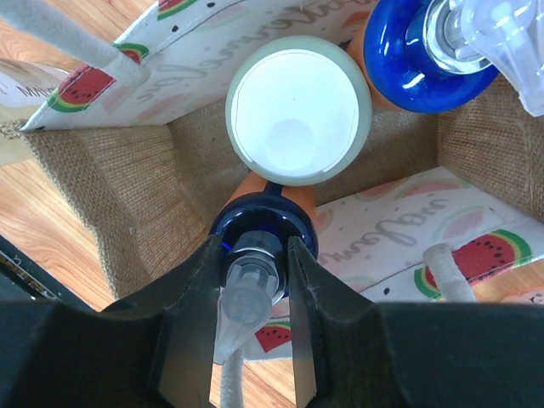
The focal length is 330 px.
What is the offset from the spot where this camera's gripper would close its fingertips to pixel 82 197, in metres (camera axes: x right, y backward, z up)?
(-0.079, -0.001, 0.021)

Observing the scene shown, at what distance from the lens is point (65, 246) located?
13.09 inches

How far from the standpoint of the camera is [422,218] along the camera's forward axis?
0.644 feet

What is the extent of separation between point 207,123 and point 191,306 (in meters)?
0.22

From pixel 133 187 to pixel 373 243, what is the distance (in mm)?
147

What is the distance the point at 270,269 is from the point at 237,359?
5.8 centimetres

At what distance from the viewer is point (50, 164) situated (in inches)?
5.60

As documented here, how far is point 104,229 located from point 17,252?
0.885ft

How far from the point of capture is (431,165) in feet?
0.86

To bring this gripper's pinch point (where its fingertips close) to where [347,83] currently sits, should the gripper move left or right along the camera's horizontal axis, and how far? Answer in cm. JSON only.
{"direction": "right", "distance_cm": 3.4}

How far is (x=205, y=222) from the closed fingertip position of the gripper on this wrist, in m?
0.16

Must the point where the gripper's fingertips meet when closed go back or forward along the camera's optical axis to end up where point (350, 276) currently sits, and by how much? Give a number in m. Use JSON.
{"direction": "forward", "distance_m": 0.042}

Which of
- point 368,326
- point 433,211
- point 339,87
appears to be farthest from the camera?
point 433,211

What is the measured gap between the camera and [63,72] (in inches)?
10.19

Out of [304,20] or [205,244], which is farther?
[304,20]

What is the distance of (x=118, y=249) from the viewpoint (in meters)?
0.16

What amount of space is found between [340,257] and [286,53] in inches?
5.39

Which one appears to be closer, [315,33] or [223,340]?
[223,340]

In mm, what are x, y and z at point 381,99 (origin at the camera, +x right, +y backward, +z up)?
(49, -146, 45)

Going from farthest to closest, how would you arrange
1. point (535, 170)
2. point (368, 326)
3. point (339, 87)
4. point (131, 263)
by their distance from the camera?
point (131, 263) > point (535, 170) > point (339, 87) > point (368, 326)

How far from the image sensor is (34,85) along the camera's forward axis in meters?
0.20

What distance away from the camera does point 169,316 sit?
6.9cm

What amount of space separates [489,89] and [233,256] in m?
0.16

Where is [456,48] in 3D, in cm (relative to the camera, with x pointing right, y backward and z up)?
(5.8, -10.1, 4.8)

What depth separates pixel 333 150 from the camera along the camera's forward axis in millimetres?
123

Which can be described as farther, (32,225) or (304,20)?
(32,225)

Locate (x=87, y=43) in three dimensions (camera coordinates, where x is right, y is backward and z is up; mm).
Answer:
(-62, -111, 54)
